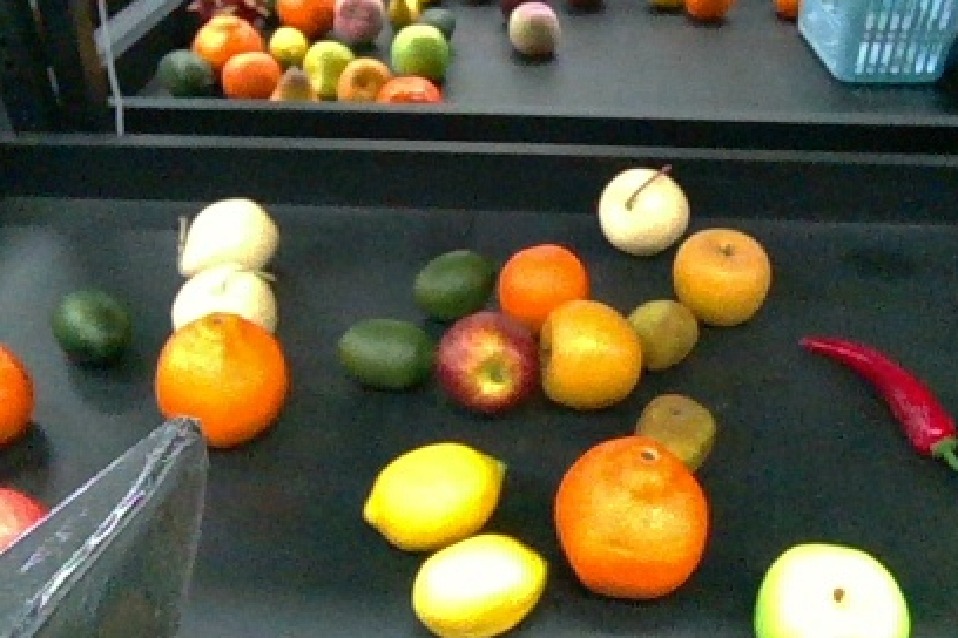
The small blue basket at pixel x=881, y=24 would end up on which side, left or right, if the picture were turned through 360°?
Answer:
right
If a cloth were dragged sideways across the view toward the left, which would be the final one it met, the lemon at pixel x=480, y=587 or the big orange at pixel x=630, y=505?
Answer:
the lemon
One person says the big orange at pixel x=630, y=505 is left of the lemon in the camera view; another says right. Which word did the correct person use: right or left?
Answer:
right
